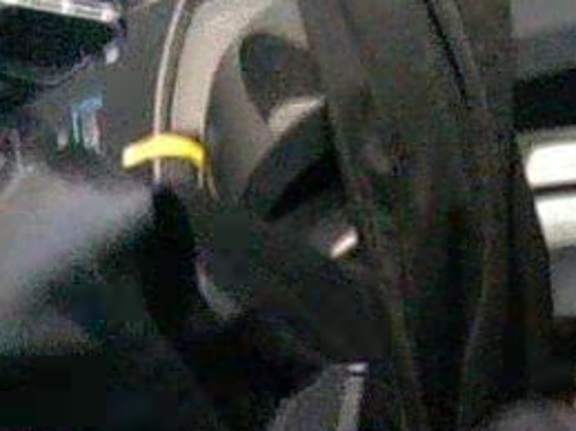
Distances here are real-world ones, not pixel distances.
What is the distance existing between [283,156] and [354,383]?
345 millimetres

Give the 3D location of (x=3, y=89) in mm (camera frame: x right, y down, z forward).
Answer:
(-57, -25, 194)

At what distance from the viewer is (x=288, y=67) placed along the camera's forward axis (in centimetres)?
46.7

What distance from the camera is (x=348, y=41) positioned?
0.36 m

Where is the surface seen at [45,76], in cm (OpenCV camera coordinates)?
(-4.8, -2.8, 19.2)

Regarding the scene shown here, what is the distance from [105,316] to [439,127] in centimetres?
28.0

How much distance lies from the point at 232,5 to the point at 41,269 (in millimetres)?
382

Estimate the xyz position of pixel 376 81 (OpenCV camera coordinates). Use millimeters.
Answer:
(37, -54, 366)

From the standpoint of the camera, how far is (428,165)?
0.38 metres

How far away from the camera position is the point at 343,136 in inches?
14.22

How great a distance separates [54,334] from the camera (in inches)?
4.59

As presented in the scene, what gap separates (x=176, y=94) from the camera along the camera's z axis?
41.6 centimetres

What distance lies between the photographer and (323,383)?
105mm

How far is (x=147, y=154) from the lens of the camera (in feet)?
1.18

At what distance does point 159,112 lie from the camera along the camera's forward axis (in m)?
0.40
